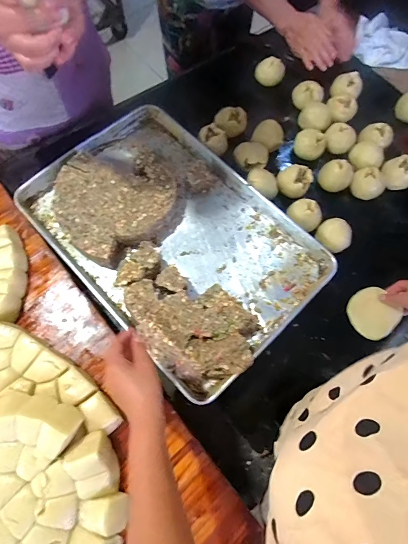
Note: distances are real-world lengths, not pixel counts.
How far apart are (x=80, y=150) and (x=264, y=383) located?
2.108 ft

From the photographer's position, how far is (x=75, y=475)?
501mm

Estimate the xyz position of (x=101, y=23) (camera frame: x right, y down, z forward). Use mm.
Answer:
(-599, -1452, 1943)

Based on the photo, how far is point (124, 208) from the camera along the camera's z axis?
2.308 feet

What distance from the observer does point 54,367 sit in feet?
1.85

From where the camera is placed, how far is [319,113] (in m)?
0.81

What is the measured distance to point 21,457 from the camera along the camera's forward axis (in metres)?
0.51

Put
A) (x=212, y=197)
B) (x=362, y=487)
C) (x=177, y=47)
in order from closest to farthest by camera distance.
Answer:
(x=362, y=487), (x=212, y=197), (x=177, y=47)

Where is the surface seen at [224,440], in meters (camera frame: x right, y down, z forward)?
(0.038, 0.310, 0.603)

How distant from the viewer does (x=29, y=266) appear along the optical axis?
2.191 feet

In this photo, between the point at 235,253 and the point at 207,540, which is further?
the point at 235,253

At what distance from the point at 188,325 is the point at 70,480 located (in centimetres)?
30.1

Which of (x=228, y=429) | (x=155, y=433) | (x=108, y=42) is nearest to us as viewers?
(x=155, y=433)

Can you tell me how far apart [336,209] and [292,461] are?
654 mm

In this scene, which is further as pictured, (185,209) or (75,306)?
(185,209)

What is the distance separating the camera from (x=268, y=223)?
2.447ft

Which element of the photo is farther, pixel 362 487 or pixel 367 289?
pixel 367 289

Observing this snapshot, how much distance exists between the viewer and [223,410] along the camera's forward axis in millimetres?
614

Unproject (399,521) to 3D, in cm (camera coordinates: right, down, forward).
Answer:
(11.7, 14.9, 19.4)

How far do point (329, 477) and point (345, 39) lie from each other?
1090mm

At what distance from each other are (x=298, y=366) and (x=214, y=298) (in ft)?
0.70

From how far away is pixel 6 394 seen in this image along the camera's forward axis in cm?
54.1

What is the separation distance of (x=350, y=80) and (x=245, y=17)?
43.5 centimetres
